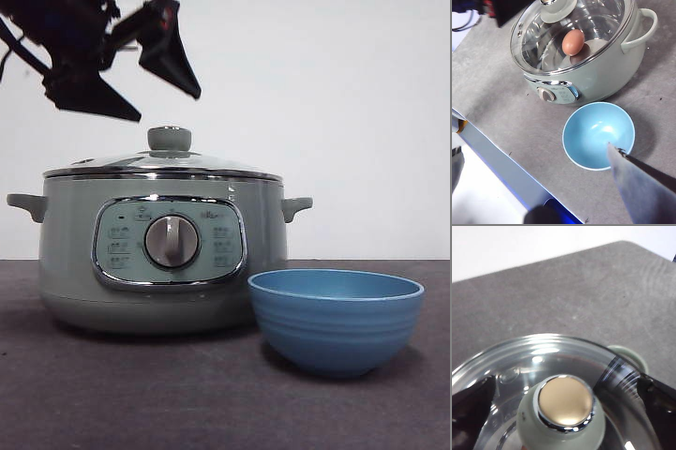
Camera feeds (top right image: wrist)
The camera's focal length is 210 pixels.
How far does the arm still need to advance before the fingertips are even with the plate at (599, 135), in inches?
9.3
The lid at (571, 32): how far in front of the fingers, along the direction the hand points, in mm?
346
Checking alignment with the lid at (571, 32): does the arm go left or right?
right
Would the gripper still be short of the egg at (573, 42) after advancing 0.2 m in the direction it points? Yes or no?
yes
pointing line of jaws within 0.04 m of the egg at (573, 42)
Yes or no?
no
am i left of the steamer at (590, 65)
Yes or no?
yes
